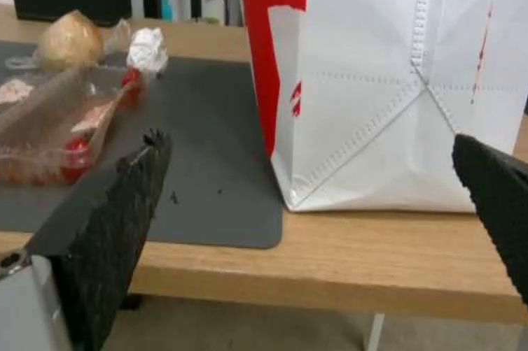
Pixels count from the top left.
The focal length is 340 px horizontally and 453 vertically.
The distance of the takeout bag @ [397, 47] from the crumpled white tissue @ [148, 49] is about 40.6cm.
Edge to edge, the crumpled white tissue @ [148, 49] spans 6.1cm.
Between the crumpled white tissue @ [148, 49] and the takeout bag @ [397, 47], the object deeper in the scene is the crumpled white tissue.
